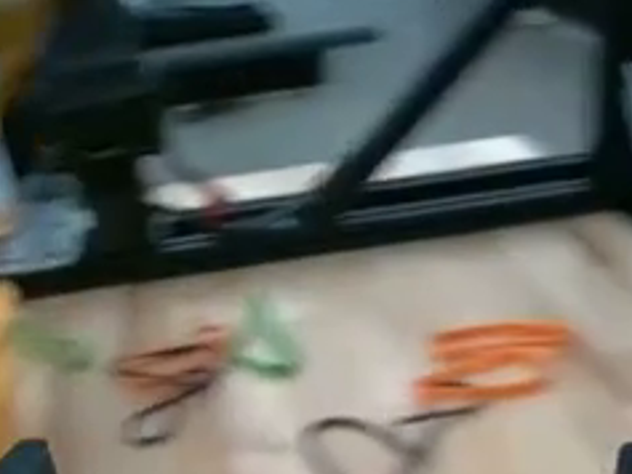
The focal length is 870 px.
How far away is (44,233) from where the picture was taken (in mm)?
620

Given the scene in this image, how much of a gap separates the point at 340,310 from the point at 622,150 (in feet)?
0.791

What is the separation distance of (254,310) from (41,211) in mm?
208

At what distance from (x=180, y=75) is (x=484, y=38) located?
1.413 feet

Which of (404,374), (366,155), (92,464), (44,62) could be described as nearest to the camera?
(92,464)

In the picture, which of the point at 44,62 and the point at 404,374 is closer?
the point at 404,374

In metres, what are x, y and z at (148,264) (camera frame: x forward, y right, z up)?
(0.596, -0.117, -0.020)

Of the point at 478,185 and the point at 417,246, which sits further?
the point at 478,185

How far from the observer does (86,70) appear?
0.529 metres

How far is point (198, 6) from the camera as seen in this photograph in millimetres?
991

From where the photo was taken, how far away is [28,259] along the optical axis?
1.931 ft

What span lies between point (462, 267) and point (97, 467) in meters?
0.281

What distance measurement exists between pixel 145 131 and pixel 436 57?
20.1 centimetres

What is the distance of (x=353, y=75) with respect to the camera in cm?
99.5

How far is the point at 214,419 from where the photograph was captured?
1.462 feet

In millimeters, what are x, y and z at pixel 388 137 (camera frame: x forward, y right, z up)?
(606, 48, 67)

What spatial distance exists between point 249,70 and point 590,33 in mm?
438

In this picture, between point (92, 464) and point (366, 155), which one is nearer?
point (92, 464)

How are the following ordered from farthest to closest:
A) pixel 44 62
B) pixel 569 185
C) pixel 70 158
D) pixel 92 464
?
pixel 569 185 > pixel 70 158 > pixel 44 62 > pixel 92 464

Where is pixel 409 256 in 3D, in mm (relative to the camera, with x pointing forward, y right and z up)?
(602, 63, -15)

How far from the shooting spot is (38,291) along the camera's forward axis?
23.04 inches

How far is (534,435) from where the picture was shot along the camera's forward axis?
41.9 cm

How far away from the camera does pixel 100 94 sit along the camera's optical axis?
533mm
